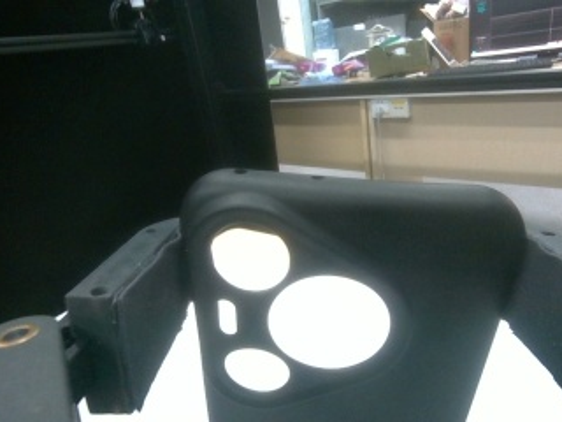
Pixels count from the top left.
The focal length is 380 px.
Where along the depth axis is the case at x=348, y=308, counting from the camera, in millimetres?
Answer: 88 mm
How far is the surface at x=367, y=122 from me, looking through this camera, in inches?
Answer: 65.6 in
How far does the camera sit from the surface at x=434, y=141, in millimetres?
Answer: 1546 mm
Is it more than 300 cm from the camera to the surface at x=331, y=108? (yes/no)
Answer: No
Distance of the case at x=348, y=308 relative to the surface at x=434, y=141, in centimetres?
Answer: 161.7 cm
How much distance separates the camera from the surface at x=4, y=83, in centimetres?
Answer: 108.3 cm
